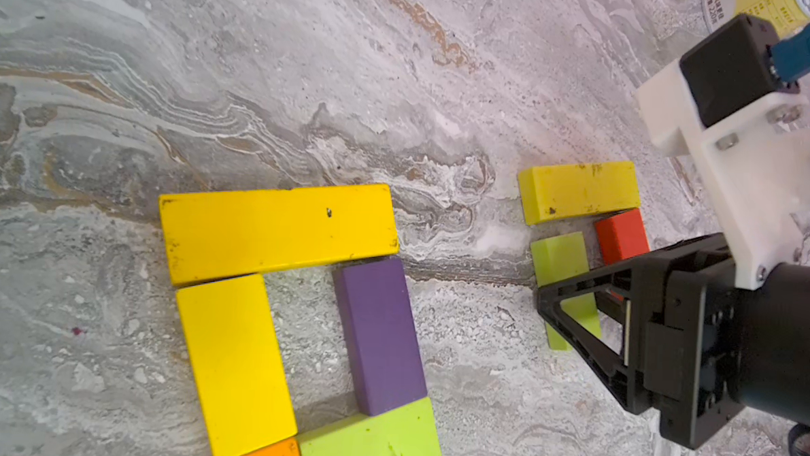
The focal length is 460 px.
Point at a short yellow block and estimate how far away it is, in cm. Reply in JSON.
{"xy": [564, 191], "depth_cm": 26.4}
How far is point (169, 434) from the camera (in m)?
0.169
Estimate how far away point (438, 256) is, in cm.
23.4
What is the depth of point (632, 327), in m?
0.191
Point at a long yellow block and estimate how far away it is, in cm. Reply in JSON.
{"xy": [234, 231], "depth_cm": 17.2}
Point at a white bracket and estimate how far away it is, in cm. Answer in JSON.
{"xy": [751, 157], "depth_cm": 18.0}
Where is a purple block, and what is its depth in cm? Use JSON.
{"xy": [379, 330], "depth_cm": 19.8}
